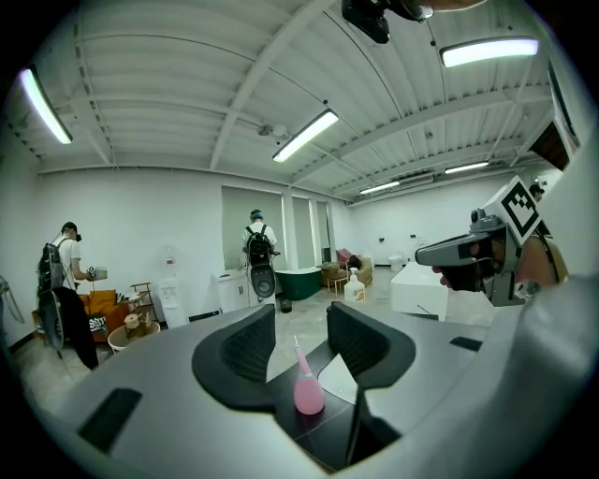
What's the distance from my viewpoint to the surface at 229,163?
2.31 metres
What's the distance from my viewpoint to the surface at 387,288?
2.79 metres
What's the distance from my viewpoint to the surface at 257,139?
1.86 metres
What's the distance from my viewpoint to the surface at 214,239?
2.29 metres
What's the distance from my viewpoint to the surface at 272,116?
1.44 metres
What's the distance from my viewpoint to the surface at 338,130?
1.77 metres
